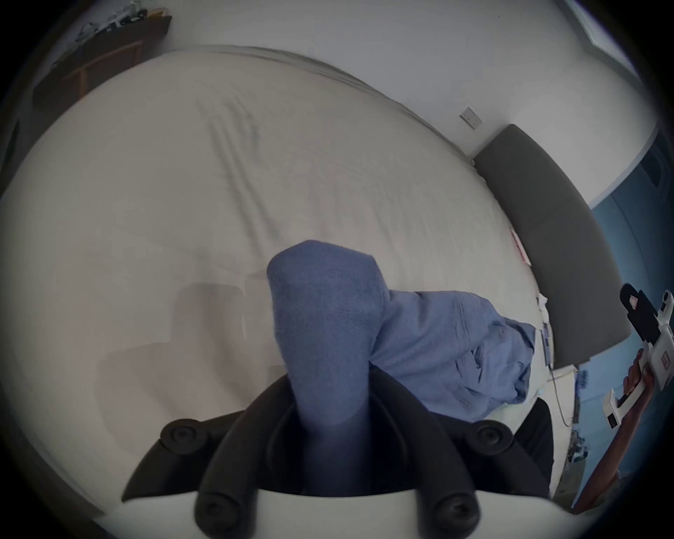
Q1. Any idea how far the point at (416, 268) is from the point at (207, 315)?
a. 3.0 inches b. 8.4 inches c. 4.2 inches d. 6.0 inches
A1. b

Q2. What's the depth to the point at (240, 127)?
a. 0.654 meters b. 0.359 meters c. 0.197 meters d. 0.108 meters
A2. c

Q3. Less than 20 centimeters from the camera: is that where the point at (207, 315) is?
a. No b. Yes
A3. b

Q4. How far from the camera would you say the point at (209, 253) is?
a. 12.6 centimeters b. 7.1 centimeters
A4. a

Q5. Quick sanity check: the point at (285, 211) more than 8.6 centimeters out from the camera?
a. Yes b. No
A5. a

